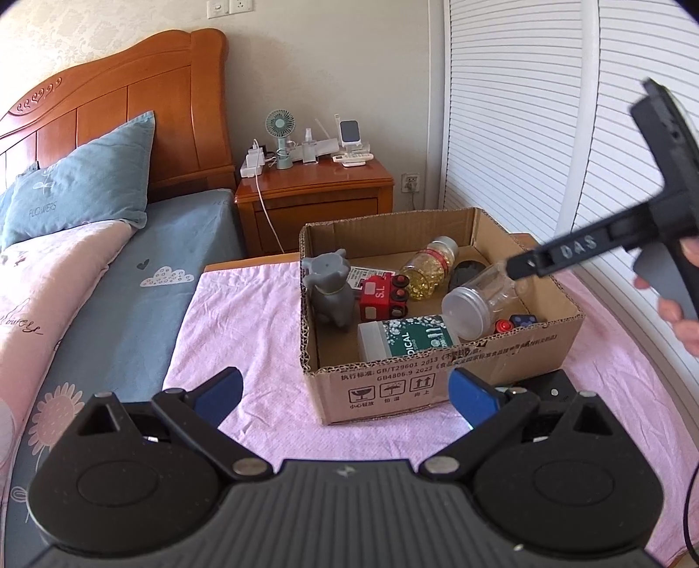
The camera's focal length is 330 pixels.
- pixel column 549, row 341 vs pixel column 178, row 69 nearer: Pixel column 549, row 341
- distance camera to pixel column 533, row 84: 23.6 inches
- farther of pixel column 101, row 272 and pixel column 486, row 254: Pixel column 101, row 272
